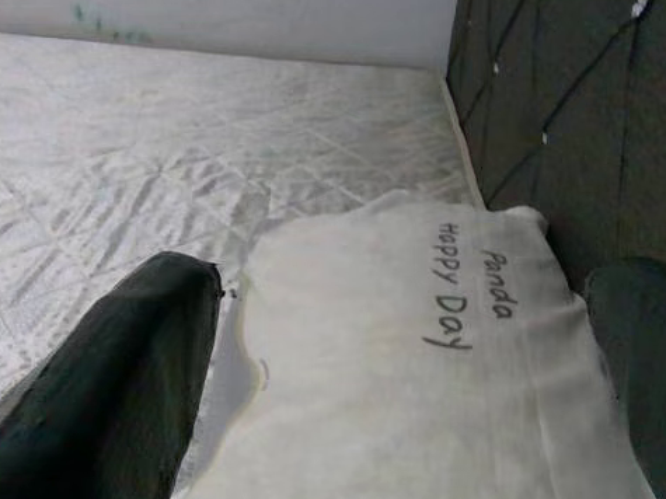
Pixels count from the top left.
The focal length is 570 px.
Q: Check whether the surface at (492, 421) lies at a greater depth than the surface at (248, 115). (yes/no)
A: No.
Q: Camera-to-surface at (143, 283) range? Roughly is fine.
A: 8 cm.
Q: I want to know how far the surface at (454, 314) is from the camera. Roughly is fine.
A: 41 cm.
Q: What distance is the surface at (211, 81) from the camera at? Roughly is fine.
A: 116 cm.
